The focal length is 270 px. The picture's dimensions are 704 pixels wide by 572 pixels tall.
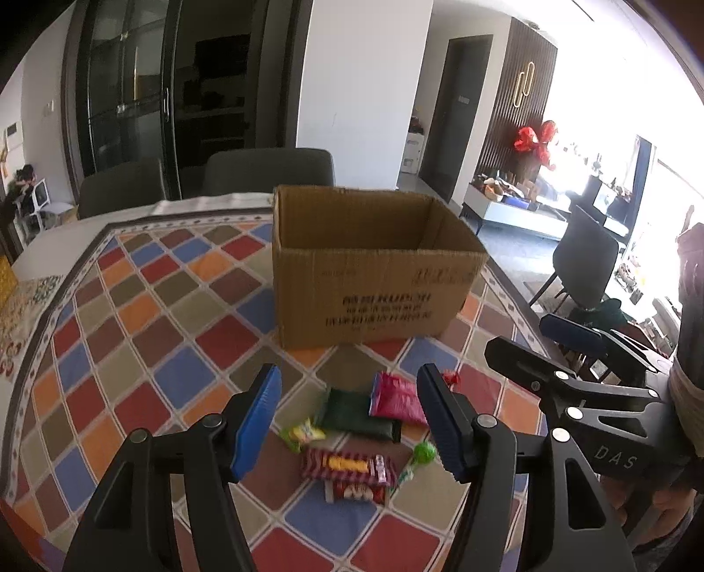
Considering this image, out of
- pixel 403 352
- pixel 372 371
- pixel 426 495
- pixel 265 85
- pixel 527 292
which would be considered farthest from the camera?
pixel 527 292

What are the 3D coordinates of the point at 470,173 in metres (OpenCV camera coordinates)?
(1.222, -1.271, 2.318)

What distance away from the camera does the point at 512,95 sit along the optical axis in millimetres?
1604

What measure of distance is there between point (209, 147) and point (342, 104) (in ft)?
7.653

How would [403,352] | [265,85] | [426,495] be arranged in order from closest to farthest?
[426,495] < [403,352] < [265,85]

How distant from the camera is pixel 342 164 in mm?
1352

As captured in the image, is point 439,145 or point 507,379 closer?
point 507,379

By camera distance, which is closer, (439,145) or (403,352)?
(403,352)

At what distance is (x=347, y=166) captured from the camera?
1.369m

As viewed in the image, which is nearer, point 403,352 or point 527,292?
point 403,352

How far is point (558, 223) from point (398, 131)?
2.371 meters

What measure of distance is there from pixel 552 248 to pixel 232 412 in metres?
3.523

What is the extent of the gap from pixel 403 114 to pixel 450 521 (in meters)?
1.584

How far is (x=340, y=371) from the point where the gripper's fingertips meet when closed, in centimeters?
19.4

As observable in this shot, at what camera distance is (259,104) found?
1183 mm

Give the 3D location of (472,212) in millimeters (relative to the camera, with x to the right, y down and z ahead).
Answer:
(1193, -841, 2328)

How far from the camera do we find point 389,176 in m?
1.453

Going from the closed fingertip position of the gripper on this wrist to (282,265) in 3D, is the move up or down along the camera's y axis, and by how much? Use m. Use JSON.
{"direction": "up", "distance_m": 0.064}

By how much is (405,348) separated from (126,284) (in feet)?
1.576

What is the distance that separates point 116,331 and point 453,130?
3.533m

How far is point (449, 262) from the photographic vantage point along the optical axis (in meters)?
0.265

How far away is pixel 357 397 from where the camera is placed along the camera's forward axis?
11.25 inches

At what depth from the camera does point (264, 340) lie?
334 millimetres

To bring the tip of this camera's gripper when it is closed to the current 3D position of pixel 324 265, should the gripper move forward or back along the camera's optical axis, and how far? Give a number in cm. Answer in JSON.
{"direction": "forward", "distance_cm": 10.7}

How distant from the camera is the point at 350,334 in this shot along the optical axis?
32.5 cm

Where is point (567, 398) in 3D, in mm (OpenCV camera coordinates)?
(88, 40, 77)

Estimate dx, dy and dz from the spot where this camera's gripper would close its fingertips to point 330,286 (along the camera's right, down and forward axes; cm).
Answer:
(-1.7, -4.7, 12.8)
